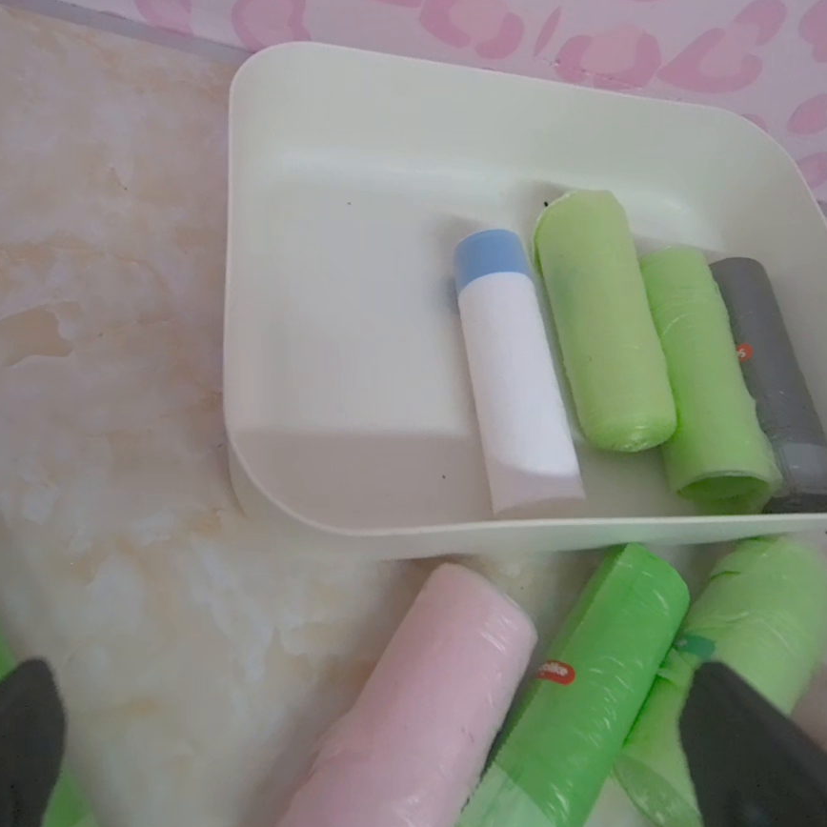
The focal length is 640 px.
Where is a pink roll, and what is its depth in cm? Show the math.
Pixel: (395, 742)
Endpoints: (336, 723), (464, 800)
Span in the image = sqrt((464 - 336)^2 + (800 - 723)^2) = 149 px
Real span: about 5.2 cm
Depth = focal length * real span / span in the image = 640 * 5.2 / 149 = 22.3 cm
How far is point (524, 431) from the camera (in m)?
0.311
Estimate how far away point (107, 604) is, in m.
0.270
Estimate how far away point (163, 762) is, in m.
0.249
